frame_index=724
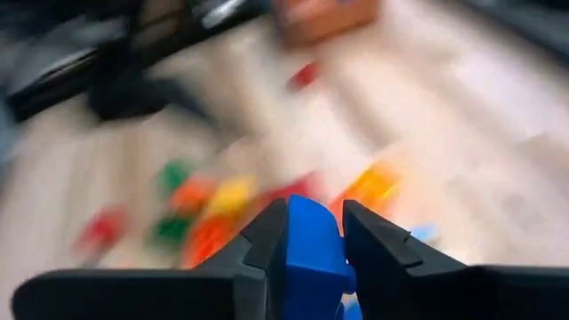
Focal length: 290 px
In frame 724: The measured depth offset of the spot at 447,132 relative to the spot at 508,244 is 70 mm.
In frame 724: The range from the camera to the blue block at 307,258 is 81 mm.
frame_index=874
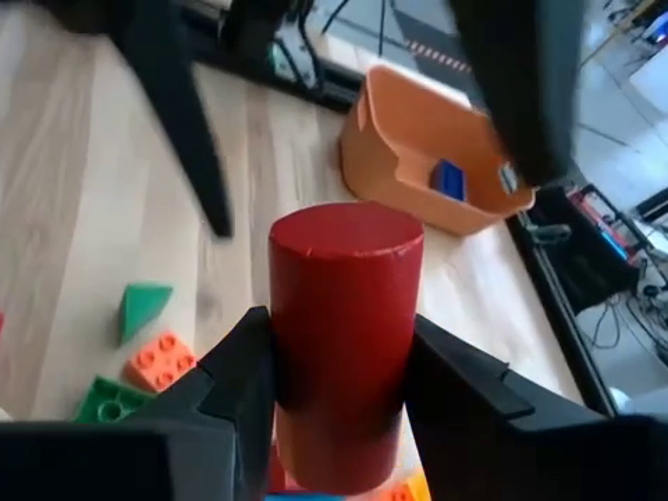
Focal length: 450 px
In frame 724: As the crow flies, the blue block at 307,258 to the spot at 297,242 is 7 mm.
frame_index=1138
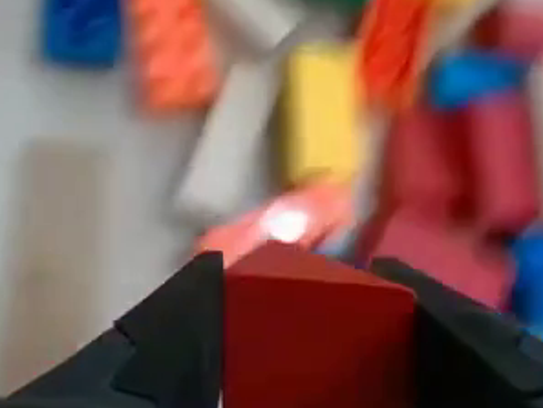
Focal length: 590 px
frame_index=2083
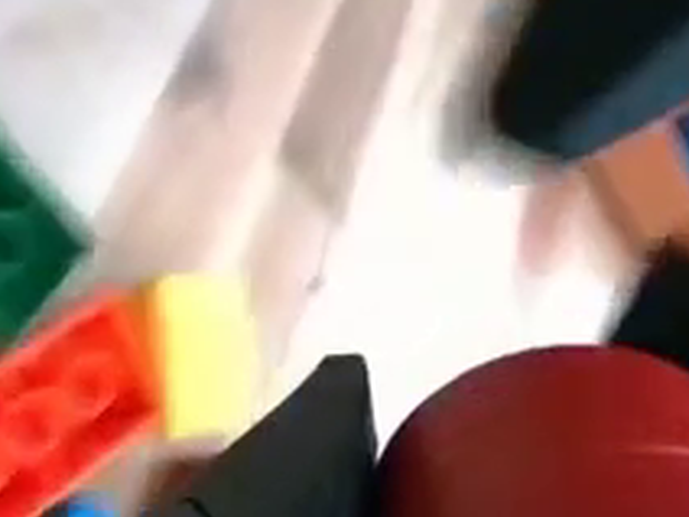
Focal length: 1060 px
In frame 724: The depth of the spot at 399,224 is 257 mm.
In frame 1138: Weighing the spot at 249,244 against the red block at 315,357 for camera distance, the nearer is the red block at 315,357.
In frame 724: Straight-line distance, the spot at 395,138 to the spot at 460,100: 87 mm.
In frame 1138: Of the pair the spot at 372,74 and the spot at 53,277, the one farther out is the spot at 372,74.
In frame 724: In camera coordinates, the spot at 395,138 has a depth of 309 mm.
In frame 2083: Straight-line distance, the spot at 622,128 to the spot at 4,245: 164 mm.
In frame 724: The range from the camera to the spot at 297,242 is 87 mm.
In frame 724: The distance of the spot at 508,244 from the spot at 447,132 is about 120 mm.
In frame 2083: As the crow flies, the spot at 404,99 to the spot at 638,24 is 298 mm.
